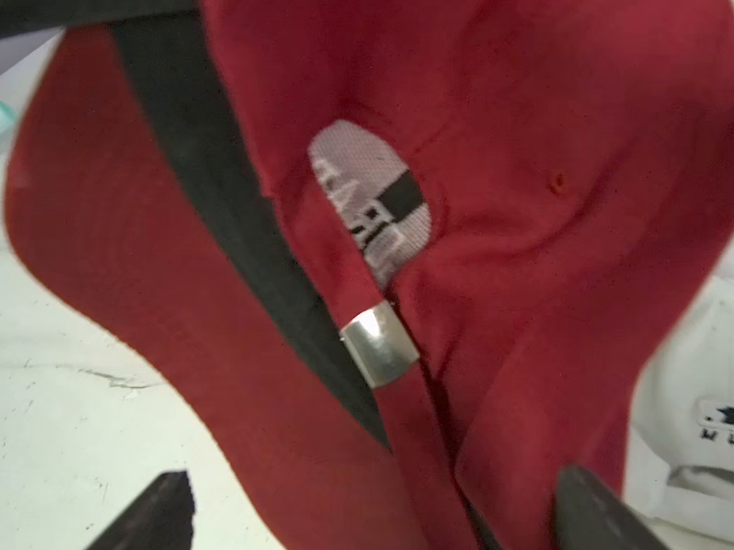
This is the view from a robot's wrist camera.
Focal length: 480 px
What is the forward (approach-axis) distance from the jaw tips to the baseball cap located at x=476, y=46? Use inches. 3 in.
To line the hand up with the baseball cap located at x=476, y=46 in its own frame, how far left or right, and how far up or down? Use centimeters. Right 3 cm, then up 7 cm.
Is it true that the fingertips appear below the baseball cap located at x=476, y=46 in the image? Yes.
